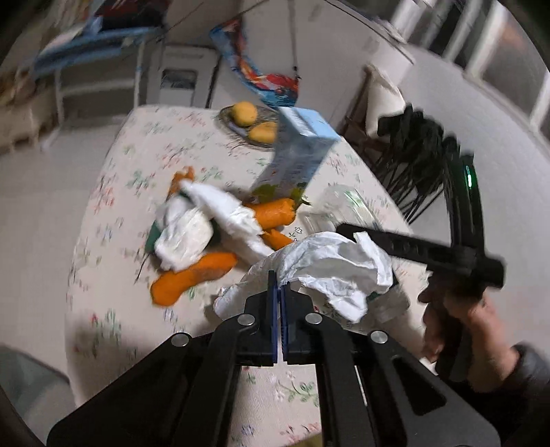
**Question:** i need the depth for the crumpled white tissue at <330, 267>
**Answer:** 11.3 centimeters.

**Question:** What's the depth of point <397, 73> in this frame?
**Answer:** 103.3 centimeters.

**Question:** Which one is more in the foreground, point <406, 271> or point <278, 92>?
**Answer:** Point <406, 271>.

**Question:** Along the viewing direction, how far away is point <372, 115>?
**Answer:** 109.0 centimeters.

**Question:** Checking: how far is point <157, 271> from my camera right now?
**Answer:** 16.0 centimeters.

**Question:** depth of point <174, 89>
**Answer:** 87.8 centimeters.

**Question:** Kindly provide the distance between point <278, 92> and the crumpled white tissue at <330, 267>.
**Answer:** 117.5 centimeters.

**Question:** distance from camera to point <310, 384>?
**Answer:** 14.0 centimeters.

